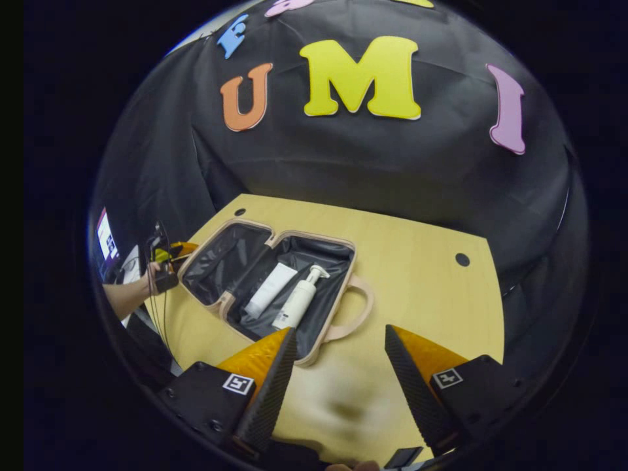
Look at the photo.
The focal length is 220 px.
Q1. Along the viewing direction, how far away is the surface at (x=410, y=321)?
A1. About 0.402 m.

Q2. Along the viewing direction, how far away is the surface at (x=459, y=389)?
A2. About 0.050 m.

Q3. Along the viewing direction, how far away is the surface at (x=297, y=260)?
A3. About 0.548 m.

